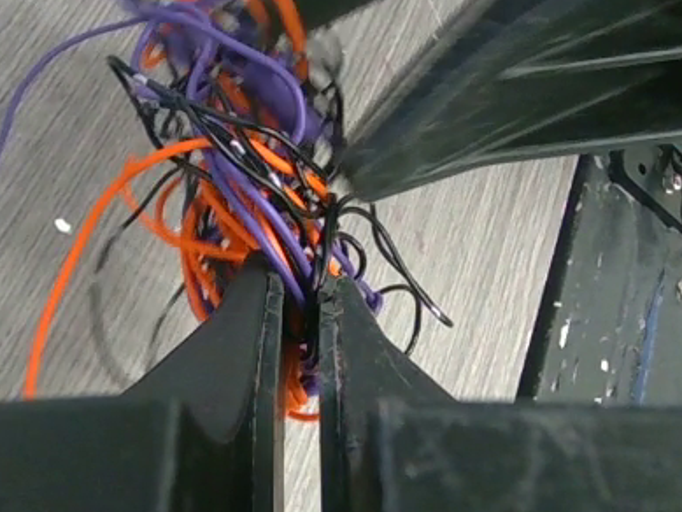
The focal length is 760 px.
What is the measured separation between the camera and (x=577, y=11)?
4.92 inches

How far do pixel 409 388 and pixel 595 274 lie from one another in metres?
0.297

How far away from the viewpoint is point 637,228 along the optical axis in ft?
1.269

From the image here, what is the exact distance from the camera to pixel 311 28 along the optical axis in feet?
0.558

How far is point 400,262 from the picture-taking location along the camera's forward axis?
0.964 ft

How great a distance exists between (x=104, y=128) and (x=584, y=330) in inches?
9.06

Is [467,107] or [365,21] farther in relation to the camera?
[365,21]

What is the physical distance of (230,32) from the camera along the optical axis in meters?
0.152

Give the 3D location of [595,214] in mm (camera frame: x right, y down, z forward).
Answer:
(123, -21, 371)

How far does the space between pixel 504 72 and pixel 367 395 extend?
7.1 cm

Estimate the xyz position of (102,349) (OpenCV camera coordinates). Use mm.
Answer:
(-72, 28, 228)

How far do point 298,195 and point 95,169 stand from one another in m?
0.121

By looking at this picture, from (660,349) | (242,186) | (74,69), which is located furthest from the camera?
(660,349)

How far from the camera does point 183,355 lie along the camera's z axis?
0.097 m

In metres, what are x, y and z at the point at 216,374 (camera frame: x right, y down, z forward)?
(-0.015, 0.014, 0.090)

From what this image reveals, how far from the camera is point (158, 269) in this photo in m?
0.242

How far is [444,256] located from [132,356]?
13.6cm

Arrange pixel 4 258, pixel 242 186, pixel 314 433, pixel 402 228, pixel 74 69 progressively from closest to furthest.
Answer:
1. pixel 242 186
2. pixel 4 258
3. pixel 74 69
4. pixel 314 433
5. pixel 402 228

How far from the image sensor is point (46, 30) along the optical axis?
0.764 ft

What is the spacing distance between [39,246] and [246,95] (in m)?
0.107

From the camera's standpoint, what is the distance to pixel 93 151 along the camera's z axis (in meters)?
0.236

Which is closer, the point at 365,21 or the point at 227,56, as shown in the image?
the point at 227,56

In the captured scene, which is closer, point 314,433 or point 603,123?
point 603,123
